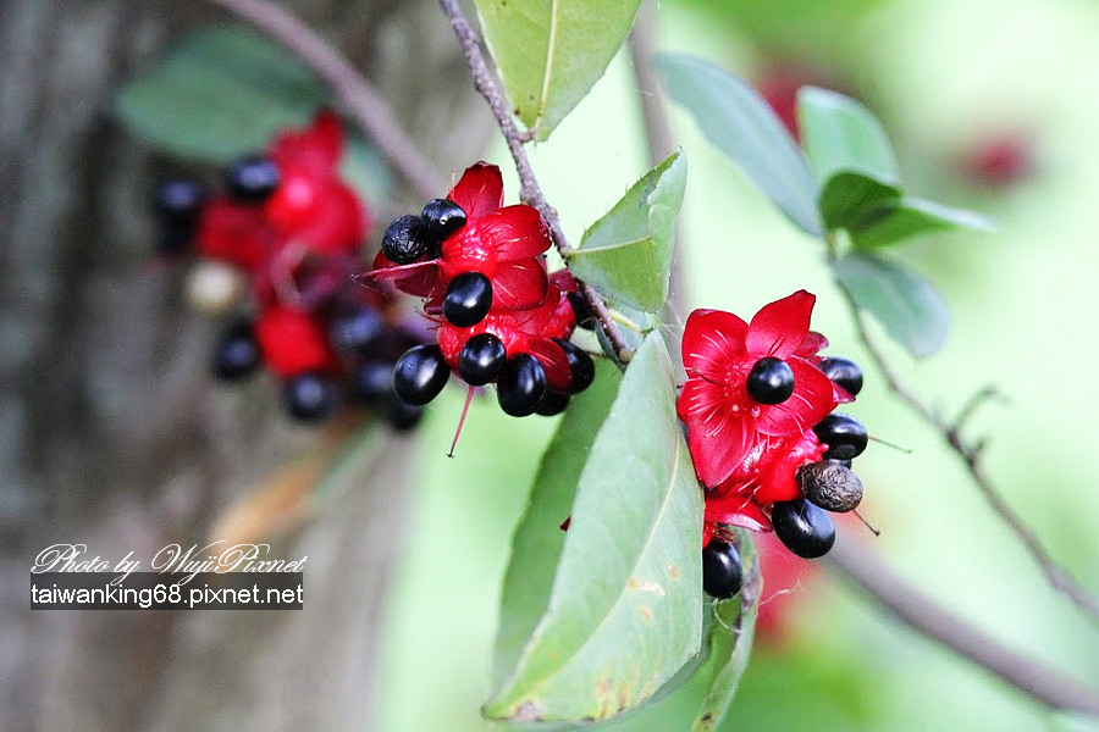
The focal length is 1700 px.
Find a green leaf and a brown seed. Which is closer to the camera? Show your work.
Green leaf: at (619, 567), depth: about 20.1 cm
Brown seed: at (830, 486), depth: about 23.3 cm
Comparison: 20.1 < 23.3
Closer to the camera: green leaf
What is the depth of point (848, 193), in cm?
30.5
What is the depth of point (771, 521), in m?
0.240
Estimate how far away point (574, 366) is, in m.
0.239
